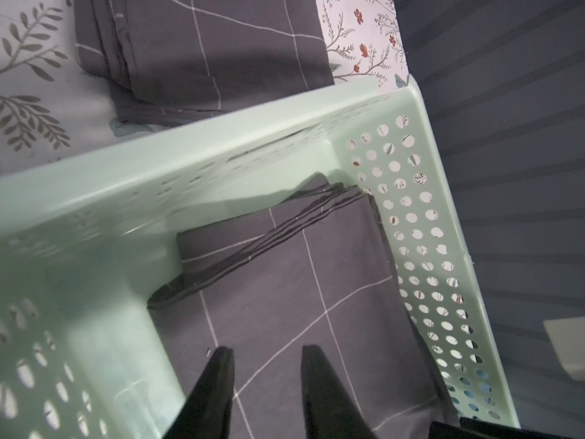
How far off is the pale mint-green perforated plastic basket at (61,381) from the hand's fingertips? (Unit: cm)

7.8 centimeters

